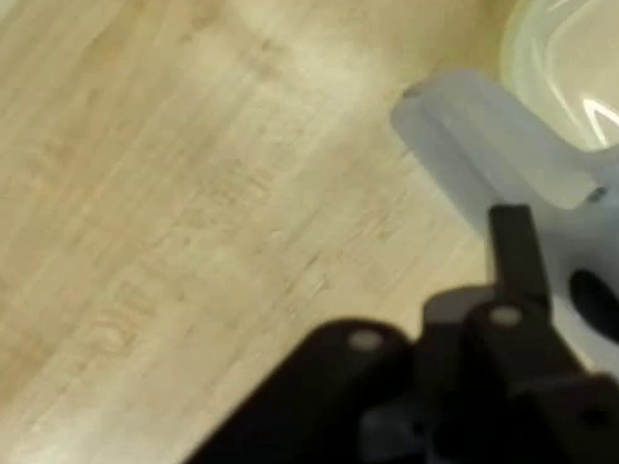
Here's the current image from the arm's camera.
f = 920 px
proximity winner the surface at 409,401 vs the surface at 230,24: the surface at 409,401
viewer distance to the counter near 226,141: 13.1 inches
